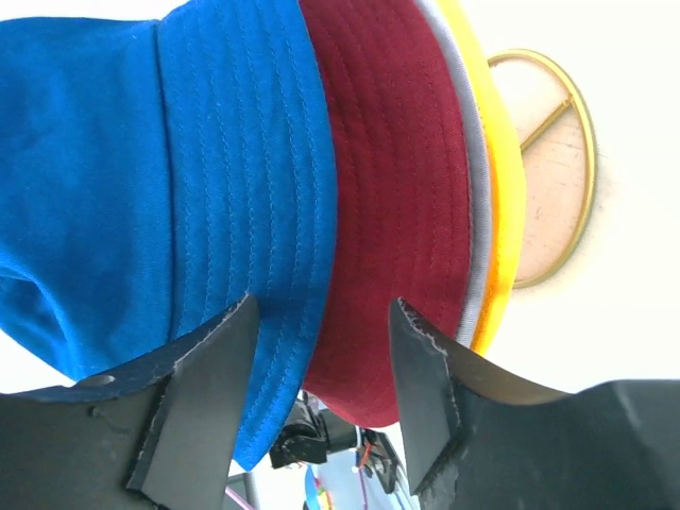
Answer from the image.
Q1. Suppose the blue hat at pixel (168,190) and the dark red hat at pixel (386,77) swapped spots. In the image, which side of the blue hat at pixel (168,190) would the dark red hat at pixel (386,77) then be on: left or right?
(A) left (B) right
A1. A

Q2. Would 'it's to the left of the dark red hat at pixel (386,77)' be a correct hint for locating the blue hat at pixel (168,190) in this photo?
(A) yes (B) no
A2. A

